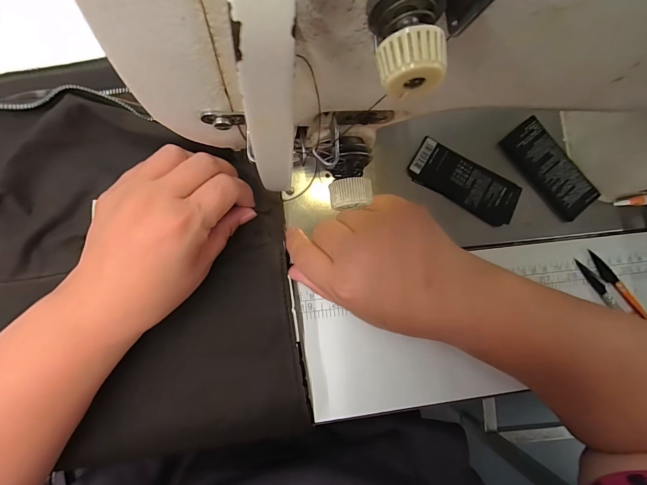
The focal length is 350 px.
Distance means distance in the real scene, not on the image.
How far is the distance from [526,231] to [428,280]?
14.0 cm

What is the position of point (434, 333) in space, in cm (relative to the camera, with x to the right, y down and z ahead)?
(7.1, 5.9, 22.2)

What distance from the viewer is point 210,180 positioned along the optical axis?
0.224 meters

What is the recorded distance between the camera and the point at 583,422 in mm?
245

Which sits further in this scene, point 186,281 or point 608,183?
point 608,183

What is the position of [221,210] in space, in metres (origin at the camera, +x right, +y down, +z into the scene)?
(-0.066, -0.021, 0.224)

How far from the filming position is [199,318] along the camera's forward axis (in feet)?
0.849

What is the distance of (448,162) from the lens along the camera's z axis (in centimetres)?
29.4

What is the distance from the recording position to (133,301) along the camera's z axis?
0.211 meters

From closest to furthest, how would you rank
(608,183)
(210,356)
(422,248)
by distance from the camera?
(422,248) < (210,356) < (608,183)

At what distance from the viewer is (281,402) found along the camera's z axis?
250 millimetres

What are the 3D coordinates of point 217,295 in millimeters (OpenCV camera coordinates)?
(-80, 41, 262)

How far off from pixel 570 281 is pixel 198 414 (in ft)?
1.041

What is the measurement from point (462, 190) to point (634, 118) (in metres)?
0.123

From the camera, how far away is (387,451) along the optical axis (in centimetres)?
29.6

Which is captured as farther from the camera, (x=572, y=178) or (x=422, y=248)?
(x=572, y=178)

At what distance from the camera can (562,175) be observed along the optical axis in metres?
0.298

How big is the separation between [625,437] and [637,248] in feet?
0.521

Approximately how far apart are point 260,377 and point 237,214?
0.400ft

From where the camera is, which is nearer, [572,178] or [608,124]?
[608,124]

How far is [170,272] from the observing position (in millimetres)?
214

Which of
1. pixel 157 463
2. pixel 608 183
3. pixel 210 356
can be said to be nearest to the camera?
pixel 210 356

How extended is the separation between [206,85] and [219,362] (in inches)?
8.19
